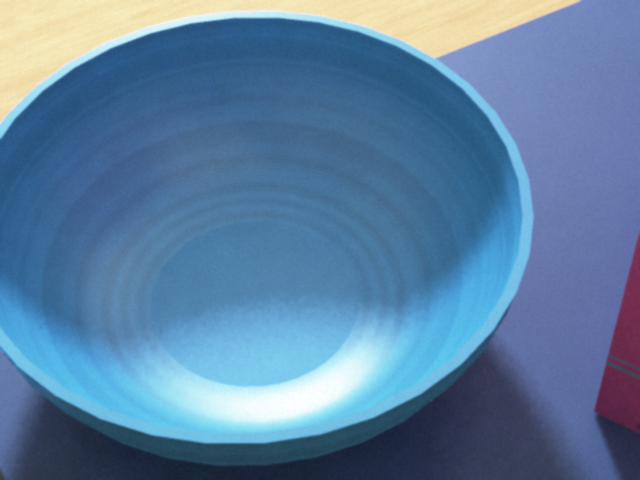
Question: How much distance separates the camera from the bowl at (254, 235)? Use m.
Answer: Approximately 0.455 m

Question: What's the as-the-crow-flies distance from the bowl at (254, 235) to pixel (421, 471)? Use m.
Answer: Approximately 0.099 m

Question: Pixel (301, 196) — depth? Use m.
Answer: Approximately 0.464 m

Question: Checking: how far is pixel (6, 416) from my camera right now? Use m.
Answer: Approximately 0.417 m

